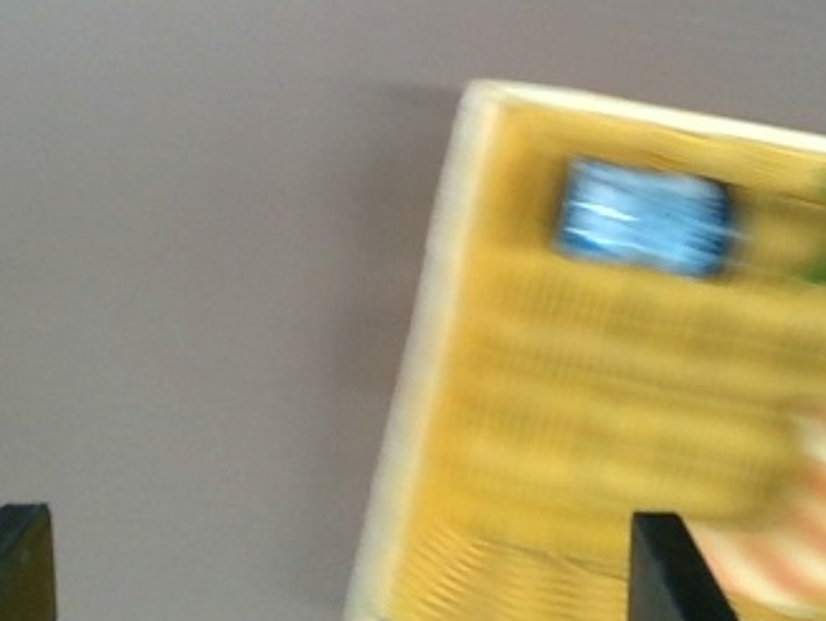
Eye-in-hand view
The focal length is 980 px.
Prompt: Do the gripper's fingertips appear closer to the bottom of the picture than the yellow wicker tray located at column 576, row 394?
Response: yes

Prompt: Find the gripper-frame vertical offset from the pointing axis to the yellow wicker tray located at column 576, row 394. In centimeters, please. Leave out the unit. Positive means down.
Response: 9.1

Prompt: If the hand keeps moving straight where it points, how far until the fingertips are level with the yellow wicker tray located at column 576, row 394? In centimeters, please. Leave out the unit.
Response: 33.1

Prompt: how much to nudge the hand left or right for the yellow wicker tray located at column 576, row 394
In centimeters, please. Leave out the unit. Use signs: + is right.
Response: 9.6

